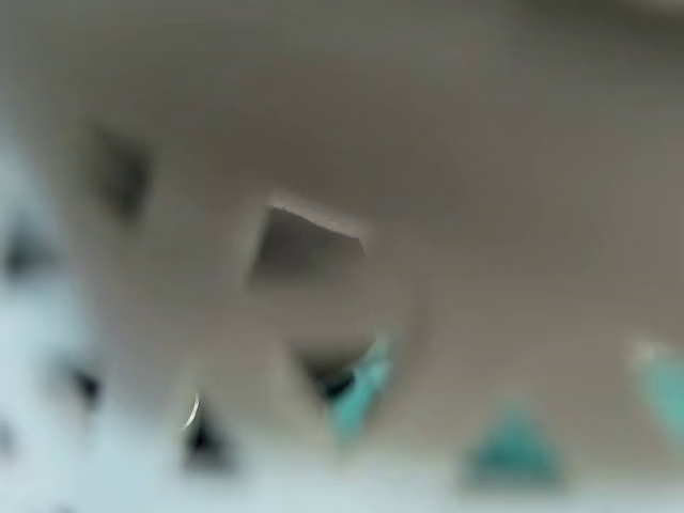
The 3D distance between pixel (571,312) and pixel (280,313) comes to 53 mm.
Along the camera's viewing axis, pixel (280,313) is 62 mm out.
Measured point to point, pixel (545,45) and pixel (200,275) are 106 mm apart.
The distance from pixel (310,456) to pixel (250,28) is 75 mm.
Comparing pixel (545,45) and pixel (310,456), the more distant object is pixel (545,45).
